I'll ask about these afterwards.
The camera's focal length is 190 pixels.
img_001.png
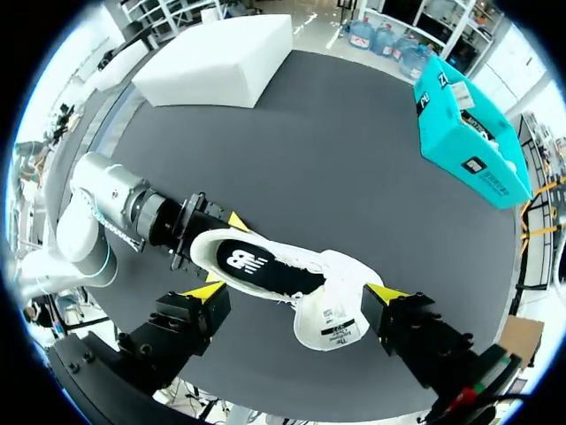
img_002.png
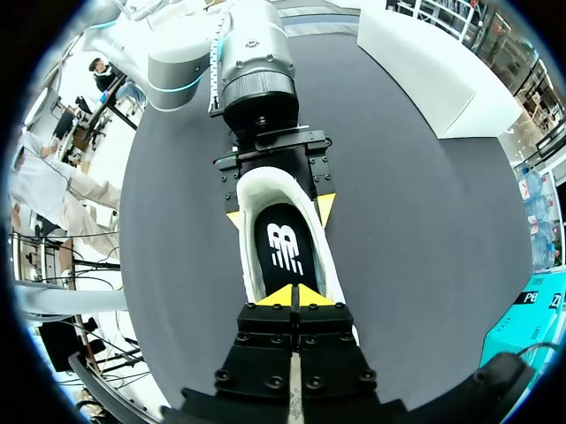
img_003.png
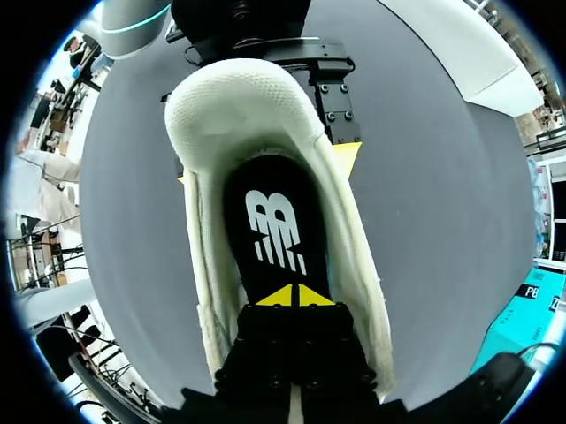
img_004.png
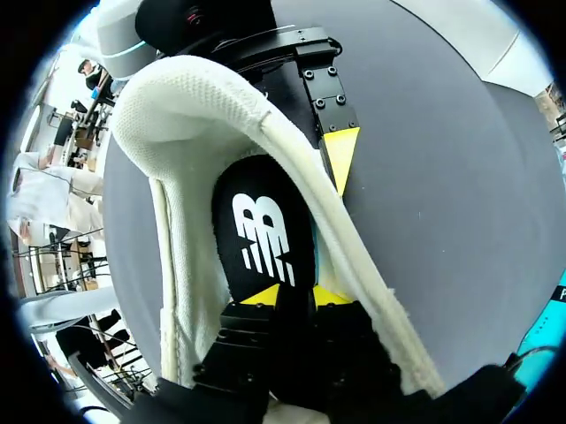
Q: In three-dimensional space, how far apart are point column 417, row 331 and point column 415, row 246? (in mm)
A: 78 millimeters.
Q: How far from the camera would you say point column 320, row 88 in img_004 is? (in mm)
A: 84 millimeters.
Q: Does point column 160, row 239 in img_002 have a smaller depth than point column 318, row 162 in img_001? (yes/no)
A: Yes.
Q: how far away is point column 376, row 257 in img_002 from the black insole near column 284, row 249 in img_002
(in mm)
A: 118 millimeters.
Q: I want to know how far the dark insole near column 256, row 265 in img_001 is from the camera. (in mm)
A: 269 millimeters.
